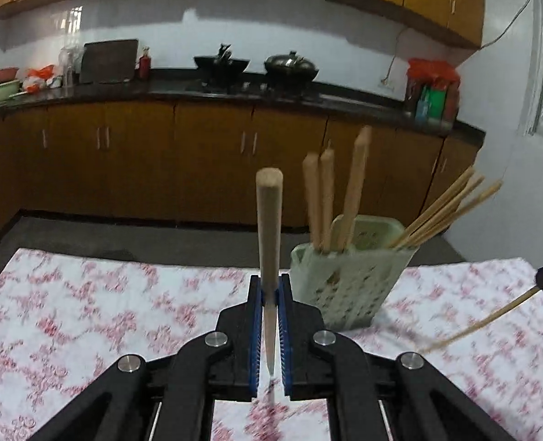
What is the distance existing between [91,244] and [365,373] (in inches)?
63.93

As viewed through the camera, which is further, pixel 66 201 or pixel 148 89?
pixel 66 201

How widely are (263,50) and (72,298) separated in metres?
1.80

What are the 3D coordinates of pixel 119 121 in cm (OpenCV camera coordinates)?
(-75.8, -48.9, 120.1)

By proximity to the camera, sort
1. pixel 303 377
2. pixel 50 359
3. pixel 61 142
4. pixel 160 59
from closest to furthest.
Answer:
1. pixel 303 377
2. pixel 50 359
3. pixel 61 142
4. pixel 160 59

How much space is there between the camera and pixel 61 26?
48.72 inches

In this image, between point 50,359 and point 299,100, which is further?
point 299,100

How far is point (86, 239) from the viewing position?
4.463ft

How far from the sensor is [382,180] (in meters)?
1.58

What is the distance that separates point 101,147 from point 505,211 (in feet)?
7.88

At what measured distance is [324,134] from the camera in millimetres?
1397

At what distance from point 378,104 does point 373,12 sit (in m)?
0.71

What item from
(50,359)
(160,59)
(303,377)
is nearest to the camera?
(303,377)

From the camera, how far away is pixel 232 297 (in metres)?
0.38

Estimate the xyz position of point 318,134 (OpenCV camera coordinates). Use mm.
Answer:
(240, -439, 1393)

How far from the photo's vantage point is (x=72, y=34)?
1.29 metres

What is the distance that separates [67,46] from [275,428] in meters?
2.23

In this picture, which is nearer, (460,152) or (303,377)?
(303,377)

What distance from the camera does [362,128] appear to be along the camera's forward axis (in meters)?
1.40

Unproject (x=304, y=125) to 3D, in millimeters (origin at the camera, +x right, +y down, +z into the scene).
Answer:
(168, -476, 1360)

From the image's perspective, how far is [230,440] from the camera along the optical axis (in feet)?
0.69

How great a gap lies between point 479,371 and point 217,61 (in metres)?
1.53

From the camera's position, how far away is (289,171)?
148.1 centimetres
